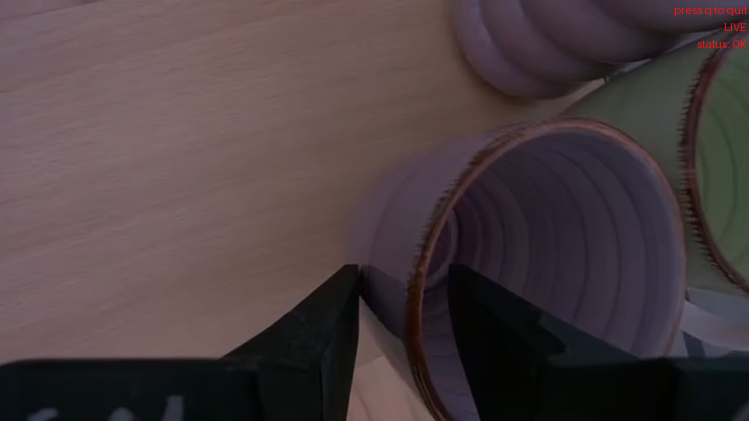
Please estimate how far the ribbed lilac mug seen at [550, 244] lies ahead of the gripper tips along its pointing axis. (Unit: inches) 1.0 inches or so.
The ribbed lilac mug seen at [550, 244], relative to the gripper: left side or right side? Right, no doubt.
